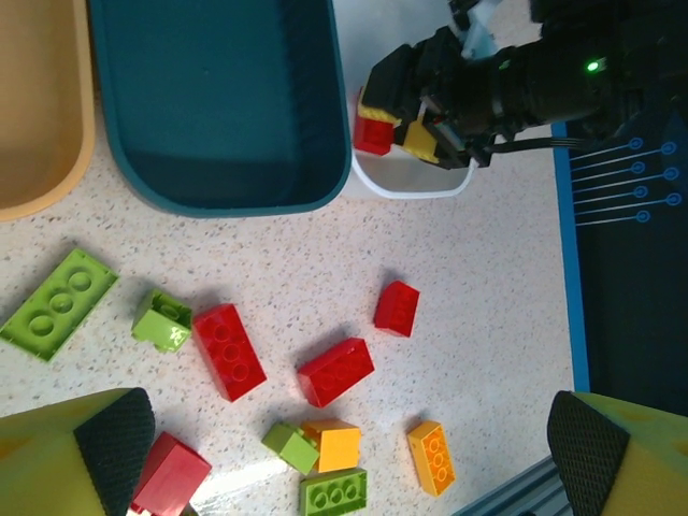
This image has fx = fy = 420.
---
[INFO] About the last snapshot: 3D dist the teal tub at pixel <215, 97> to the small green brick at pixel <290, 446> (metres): 0.273
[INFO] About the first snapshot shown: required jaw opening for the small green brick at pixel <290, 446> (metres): 0.024
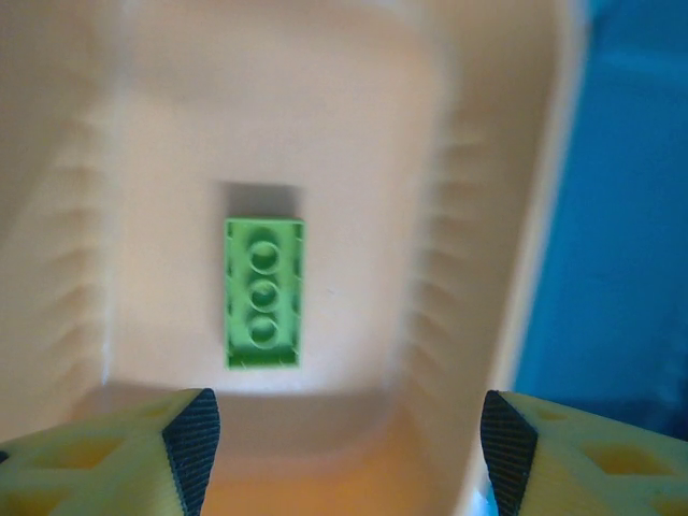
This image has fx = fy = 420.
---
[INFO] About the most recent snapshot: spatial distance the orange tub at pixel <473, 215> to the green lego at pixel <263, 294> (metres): 0.089
